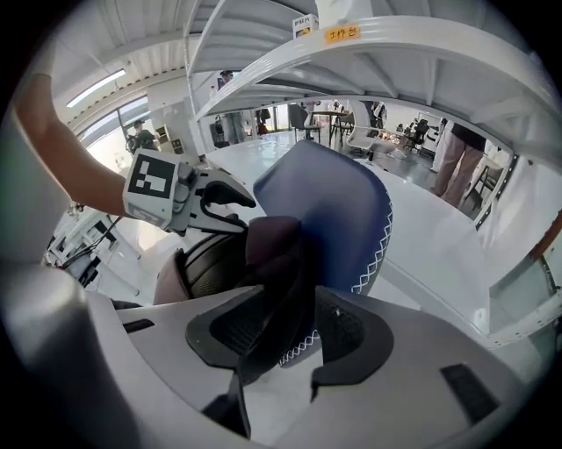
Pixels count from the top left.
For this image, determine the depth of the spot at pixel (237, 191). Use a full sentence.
The spot at pixel (237, 191) appears at a camera distance of 0.219 m.
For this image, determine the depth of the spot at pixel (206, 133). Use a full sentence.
The spot at pixel (206, 133) appears at a camera distance of 2.963 m.
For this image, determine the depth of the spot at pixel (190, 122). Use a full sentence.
The spot at pixel (190, 122) appears at a camera distance of 2.551 m.
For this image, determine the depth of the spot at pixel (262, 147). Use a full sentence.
The spot at pixel (262, 147) appears at a camera distance of 1.058 m.
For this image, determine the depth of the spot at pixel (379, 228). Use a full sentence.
The spot at pixel (379, 228) appears at a camera distance of 0.107 m.
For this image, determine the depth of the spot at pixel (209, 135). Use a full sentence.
The spot at pixel (209, 135) appears at a camera distance of 3.032 m.
